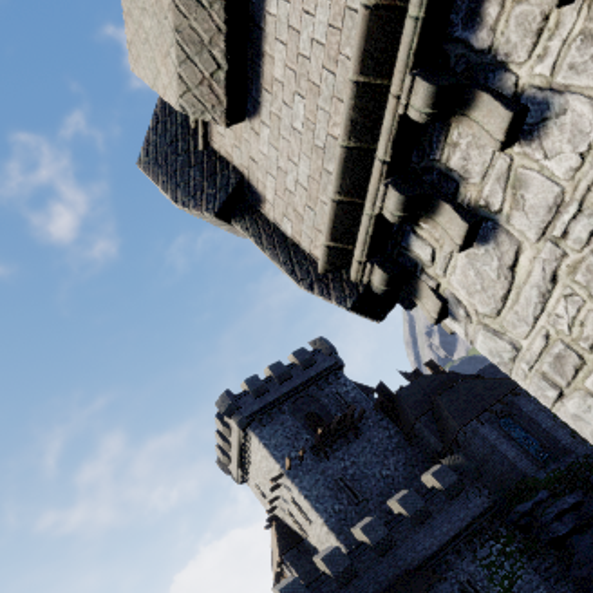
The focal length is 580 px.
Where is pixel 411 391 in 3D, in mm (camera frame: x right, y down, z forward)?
(8851, 7545, 47737)

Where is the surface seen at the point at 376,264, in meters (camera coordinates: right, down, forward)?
(0.77, -0.32, 5.97)

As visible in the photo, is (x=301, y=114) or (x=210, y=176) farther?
(x=210, y=176)

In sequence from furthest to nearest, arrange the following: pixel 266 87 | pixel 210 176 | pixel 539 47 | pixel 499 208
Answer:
pixel 210 176 → pixel 266 87 → pixel 499 208 → pixel 539 47

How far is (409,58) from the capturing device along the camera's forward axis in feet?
14.7

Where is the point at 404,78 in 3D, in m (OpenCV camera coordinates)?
(0.80, -1.68, 4.59)

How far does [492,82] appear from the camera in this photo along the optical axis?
438 centimetres

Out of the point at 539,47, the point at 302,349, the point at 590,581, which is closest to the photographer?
the point at 539,47

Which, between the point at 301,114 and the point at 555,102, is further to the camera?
the point at 301,114

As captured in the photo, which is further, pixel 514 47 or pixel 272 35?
pixel 272 35

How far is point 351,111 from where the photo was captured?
16.4ft

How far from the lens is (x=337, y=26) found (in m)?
4.78

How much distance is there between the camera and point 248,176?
6.89 m

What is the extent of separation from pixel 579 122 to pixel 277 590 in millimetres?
32977

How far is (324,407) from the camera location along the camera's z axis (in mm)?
47887

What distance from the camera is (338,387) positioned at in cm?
4917

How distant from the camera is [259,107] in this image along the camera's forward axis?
20.0 feet

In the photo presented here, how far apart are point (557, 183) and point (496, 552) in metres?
36.4

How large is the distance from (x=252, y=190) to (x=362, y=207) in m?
1.77

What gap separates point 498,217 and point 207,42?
3257 millimetres

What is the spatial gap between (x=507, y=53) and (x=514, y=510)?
37441 millimetres

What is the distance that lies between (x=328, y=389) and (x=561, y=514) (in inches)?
740

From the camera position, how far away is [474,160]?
189 inches
